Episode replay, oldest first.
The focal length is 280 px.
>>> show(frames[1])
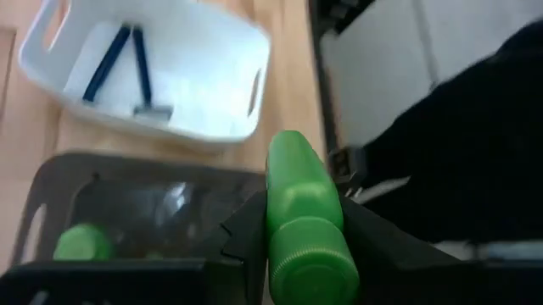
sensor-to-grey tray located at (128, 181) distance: 28.5 cm
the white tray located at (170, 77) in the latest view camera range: 32.6 cm
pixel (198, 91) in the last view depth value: 33.8 cm
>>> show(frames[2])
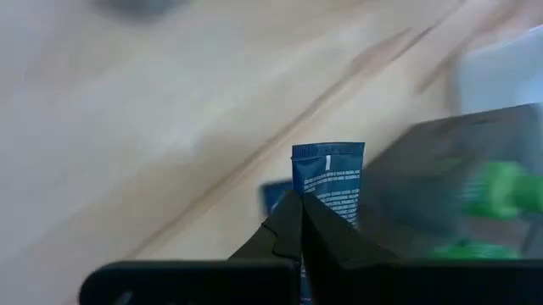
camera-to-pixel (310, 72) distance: 18.2 cm
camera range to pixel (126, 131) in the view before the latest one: 29.5 cm
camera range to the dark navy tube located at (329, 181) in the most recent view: 11.6 cm
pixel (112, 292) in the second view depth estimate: 3.6 cm
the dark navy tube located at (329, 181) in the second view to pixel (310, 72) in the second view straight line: 9.3 cm
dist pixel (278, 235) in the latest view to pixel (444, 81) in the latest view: 27.2 cm
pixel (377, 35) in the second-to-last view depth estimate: 191.9 cm
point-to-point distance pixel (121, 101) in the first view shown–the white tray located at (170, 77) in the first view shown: 6.4 cm
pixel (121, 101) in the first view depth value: 29.2 cm
